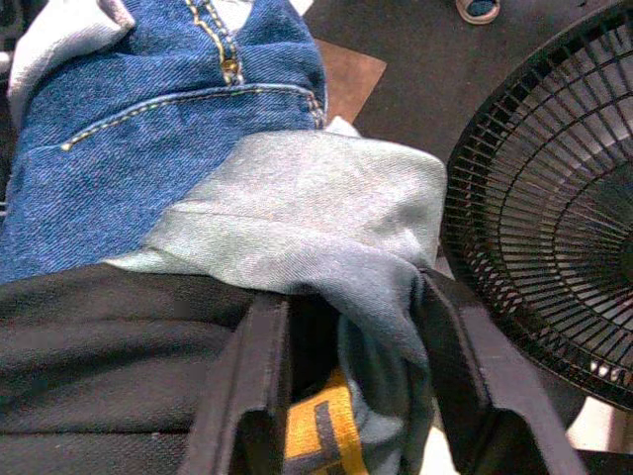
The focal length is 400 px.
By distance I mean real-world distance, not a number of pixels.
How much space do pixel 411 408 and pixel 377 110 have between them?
32.48 inches

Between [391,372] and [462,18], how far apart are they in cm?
108.9

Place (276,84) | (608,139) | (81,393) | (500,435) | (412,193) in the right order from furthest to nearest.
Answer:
(608,139) → (276,84) → (412,193) → (81,393) → (500,435)

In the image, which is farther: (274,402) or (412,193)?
(412,193)

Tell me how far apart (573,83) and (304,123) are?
195 millimetres

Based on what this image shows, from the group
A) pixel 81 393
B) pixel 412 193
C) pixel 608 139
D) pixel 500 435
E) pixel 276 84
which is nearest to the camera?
pixel 500 435

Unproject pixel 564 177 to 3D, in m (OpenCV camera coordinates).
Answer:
(0.183, -0.044, 0.292)

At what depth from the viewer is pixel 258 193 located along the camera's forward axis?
116 mm

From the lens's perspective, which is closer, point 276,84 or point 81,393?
point 81,393

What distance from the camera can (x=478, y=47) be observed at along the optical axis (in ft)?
3.03

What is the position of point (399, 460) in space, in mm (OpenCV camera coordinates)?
(23, 61, 109)

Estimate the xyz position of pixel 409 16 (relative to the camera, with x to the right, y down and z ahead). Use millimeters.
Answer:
(232, -544, 976)

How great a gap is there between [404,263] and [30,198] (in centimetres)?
10.7

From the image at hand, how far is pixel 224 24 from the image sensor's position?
144 millimetres

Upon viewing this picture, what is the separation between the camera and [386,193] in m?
0.11

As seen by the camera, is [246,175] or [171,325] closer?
[171,325]

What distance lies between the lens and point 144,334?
0.313 ft

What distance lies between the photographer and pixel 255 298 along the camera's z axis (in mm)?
97

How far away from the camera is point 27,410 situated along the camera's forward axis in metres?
0.09

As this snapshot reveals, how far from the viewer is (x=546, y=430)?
0.06 meters

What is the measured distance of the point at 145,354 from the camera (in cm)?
9.5

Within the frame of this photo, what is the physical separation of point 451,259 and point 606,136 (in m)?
0.16

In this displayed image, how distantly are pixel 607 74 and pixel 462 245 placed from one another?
6.78 inches
